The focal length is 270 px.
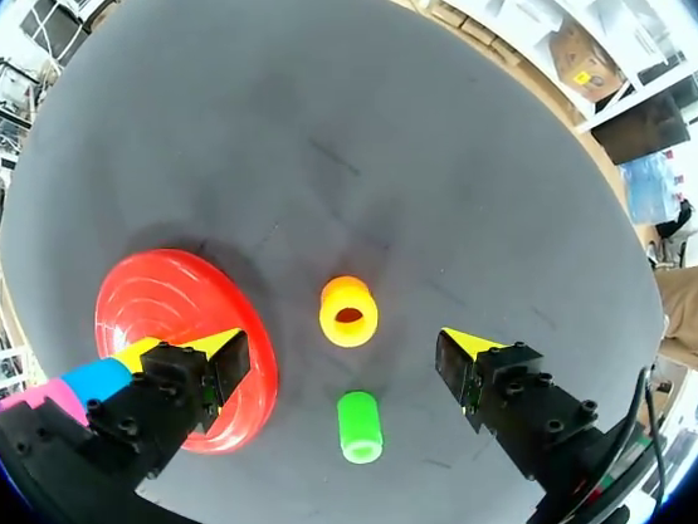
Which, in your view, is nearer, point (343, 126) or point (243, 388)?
point (243, 388)

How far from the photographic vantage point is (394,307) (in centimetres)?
17.7

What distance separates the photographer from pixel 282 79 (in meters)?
0.167

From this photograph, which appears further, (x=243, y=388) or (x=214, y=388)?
(x=243, y=388)

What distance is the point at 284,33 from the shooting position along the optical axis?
0.165 m

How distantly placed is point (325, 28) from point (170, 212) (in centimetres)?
20.5

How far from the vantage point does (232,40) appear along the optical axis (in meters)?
0.162

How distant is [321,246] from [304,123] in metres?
0.089

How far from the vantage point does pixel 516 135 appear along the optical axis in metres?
0.176

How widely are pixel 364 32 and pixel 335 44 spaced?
3.2 centimetres

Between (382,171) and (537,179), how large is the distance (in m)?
0.139

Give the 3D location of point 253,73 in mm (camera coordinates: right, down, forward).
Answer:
(-79, -151, 166)

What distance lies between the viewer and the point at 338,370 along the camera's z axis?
17.7 cm

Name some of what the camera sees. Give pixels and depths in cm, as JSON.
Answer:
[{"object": "green cylinder", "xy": [362, 425], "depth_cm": 13.9}, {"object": "orange cylinder", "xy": [346, 309], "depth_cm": 13.0}]

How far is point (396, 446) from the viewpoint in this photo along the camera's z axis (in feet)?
0.596

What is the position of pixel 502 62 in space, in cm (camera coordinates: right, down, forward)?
(77.7, -98.8, 88.2)

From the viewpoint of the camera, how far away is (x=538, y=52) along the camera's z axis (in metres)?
0.725

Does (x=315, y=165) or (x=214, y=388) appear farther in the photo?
(x=315, y=165)
